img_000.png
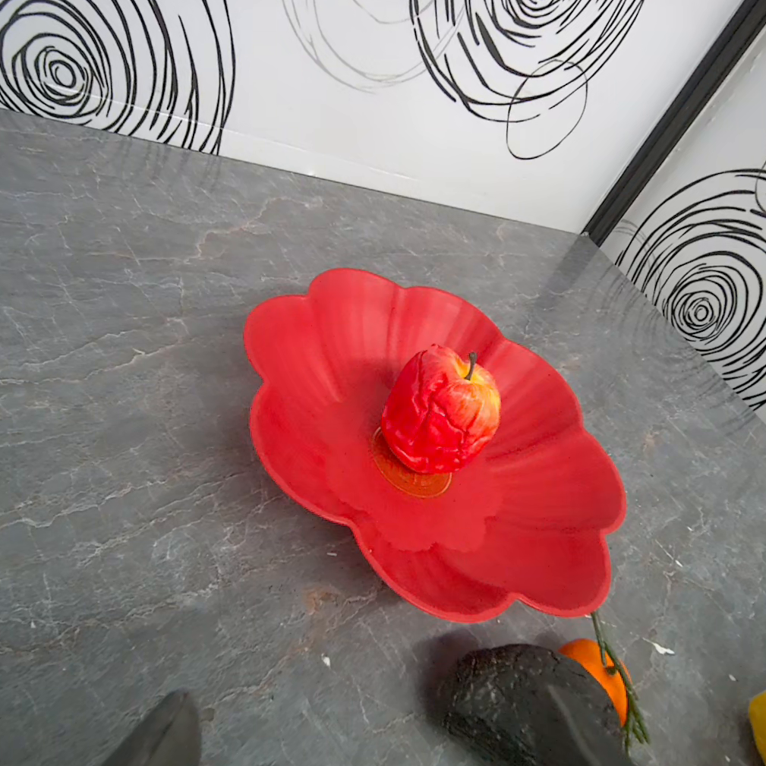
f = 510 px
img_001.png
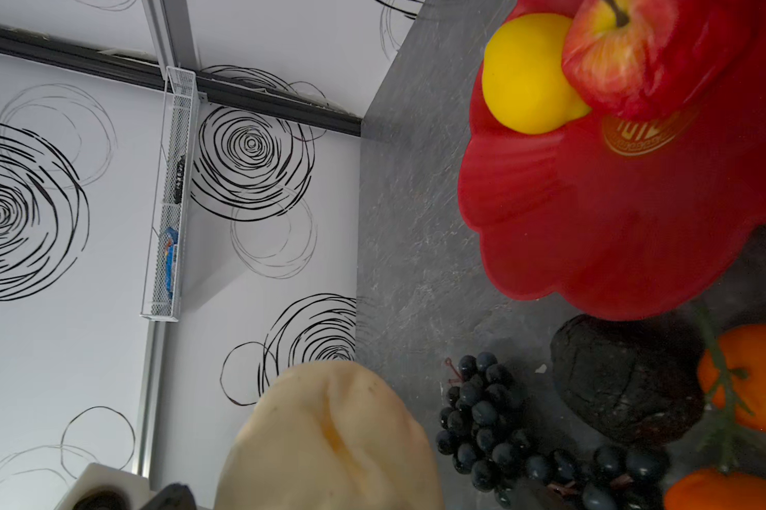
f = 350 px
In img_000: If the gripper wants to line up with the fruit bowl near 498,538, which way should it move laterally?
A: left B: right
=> B
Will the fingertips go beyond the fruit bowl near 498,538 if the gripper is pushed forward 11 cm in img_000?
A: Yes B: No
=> B
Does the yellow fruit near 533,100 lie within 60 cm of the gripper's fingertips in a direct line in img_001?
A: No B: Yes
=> B
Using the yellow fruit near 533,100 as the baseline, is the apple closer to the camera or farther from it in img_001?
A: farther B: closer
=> B
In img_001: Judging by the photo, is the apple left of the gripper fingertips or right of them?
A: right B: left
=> A
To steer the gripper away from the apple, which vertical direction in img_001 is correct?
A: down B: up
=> A
